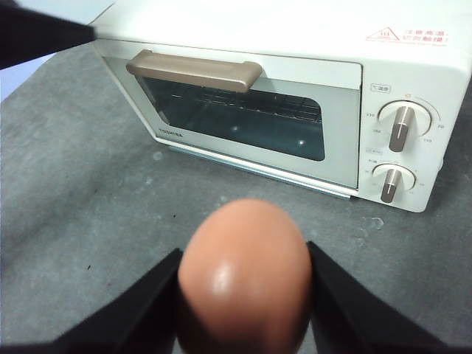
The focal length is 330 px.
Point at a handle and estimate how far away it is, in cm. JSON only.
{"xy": [225, 75], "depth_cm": 27.8}
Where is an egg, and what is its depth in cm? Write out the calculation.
Position in the image: (245, 269)
Opposite edges: (178, 276), (310, 277)
Apparent size = √((310 - 178)² + (277 - 276)²) = 132 px
True size ≈ 3.9 cm
Distance from the camera = focal length · true size / apparent size = 330 · 3.9 / 132 = 9.8 cm
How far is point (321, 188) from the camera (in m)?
0.385
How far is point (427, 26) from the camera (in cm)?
22.6
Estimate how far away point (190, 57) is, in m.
0.309
